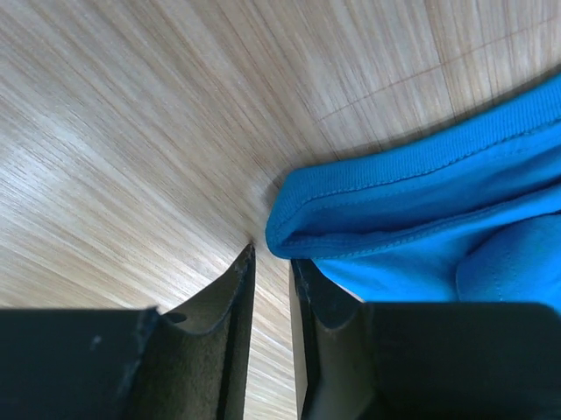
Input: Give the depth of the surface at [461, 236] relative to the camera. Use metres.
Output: 0.137 m
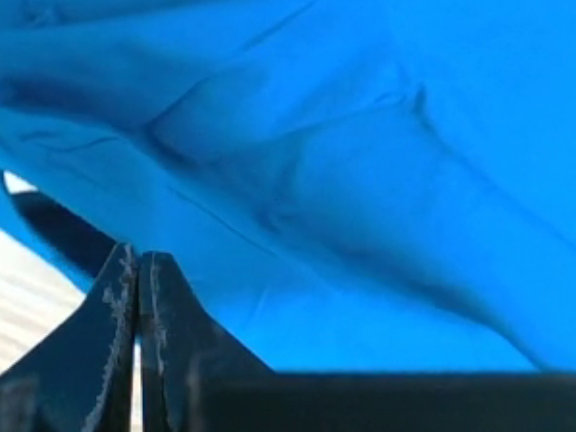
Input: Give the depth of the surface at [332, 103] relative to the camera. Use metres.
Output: 0.345 m
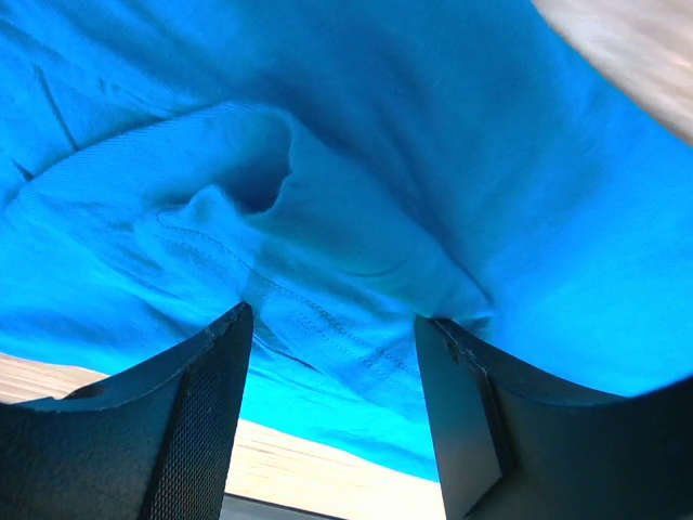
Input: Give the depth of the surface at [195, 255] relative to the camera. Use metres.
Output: 0.134 m
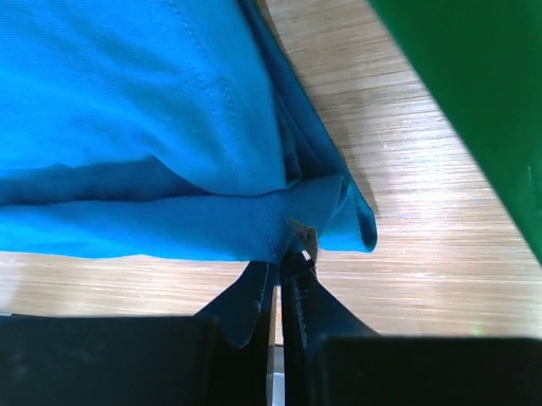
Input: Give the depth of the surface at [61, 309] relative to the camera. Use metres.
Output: 0.465 m
